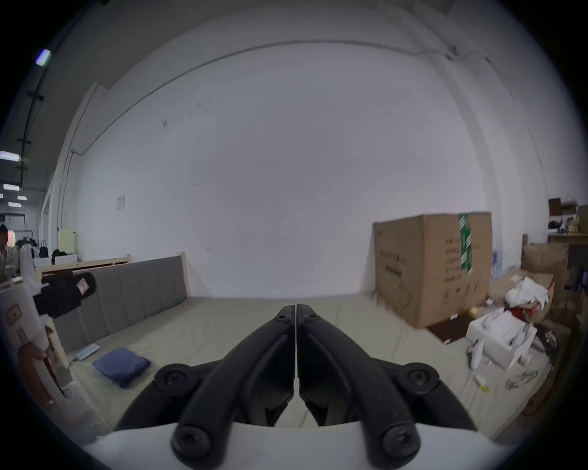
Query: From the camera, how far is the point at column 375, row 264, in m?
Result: About 1.16 m.
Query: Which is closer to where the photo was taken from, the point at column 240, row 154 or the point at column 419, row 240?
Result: The point at column 419, row 240.
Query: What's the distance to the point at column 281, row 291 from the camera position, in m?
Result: About 1.22 m.
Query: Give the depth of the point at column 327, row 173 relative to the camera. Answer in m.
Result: About 1.18 m.
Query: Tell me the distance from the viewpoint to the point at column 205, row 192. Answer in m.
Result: About 1.27 m.
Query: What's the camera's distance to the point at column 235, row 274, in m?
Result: About 1.25 m.
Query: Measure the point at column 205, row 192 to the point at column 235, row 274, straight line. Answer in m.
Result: About 0.70 m.
